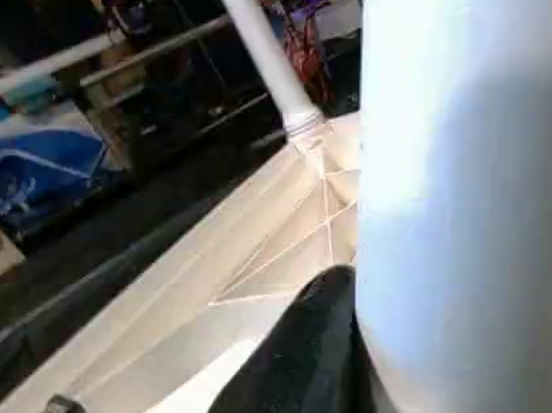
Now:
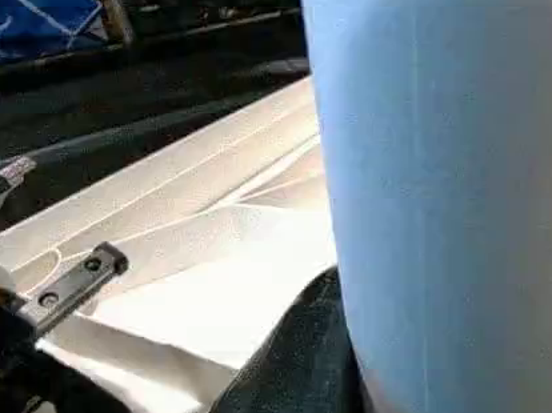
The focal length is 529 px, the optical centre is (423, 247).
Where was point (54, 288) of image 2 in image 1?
out of view
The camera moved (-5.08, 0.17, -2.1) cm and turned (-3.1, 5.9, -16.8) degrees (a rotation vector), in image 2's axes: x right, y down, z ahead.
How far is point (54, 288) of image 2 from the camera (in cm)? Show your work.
Same point in image 1: out of view, so can't triangulate
Depth by eye ≈ 21.4 cm
